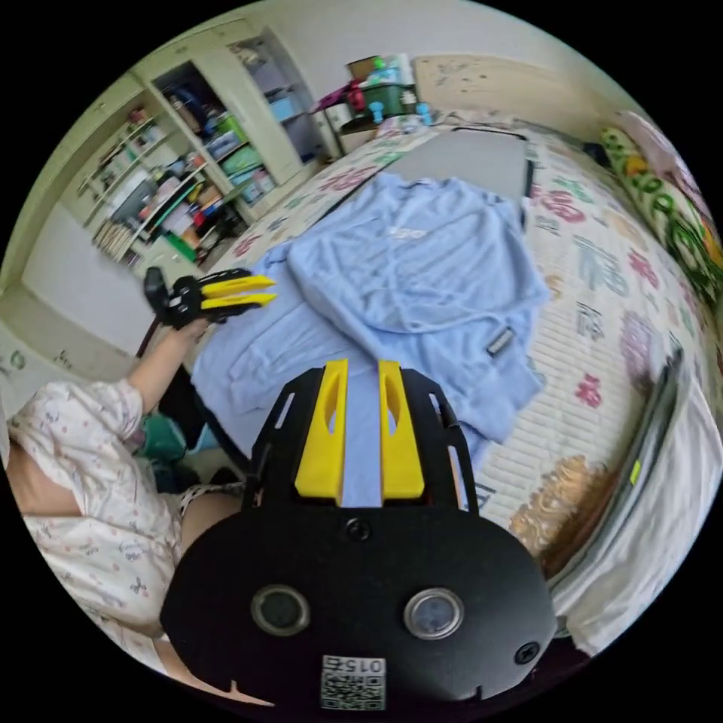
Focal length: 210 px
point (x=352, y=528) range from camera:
5 cm
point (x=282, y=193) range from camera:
296 cm
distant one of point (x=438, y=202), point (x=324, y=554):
Point (x=438, y=202)
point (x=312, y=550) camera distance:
4 cm
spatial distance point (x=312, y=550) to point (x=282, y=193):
467 cm
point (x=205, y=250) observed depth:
294 cm
